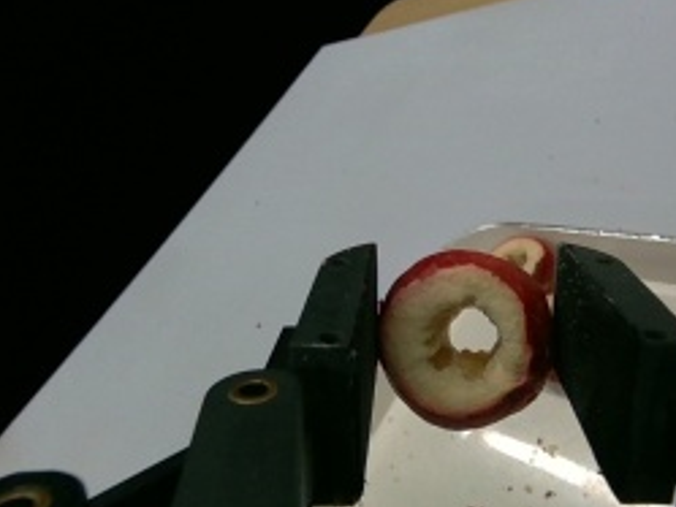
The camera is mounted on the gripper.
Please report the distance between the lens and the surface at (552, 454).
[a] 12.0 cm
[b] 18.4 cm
[b]
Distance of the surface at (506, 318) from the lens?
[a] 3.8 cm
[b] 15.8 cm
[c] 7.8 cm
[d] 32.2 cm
[c]
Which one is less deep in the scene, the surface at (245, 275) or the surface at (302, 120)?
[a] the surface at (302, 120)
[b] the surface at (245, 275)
[b]
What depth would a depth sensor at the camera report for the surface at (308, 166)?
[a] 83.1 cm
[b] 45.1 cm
[b]
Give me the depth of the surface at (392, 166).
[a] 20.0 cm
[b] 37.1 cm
[b]
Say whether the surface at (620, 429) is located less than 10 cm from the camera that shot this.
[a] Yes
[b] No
[a]
